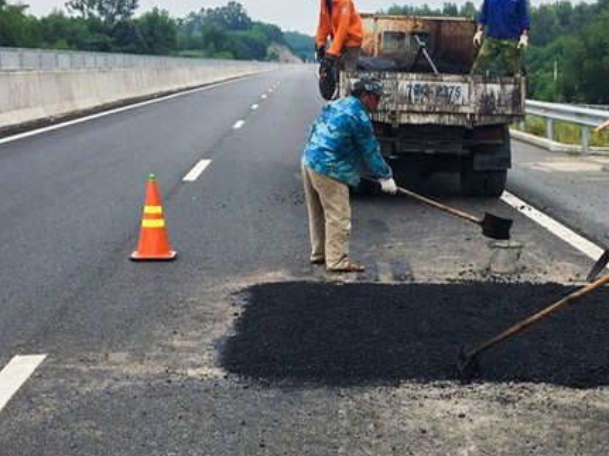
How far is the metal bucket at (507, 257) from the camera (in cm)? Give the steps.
Endpoints: (488, 257), (521, 257)
Physical size ≈ 24.0 cm
Size in the image = 521 - 488 = 33 px
Focal length ≈ 850 px
Depth = focal length * physical size / size in the image = 850 * 24.0 / 33 = 618.2 cm
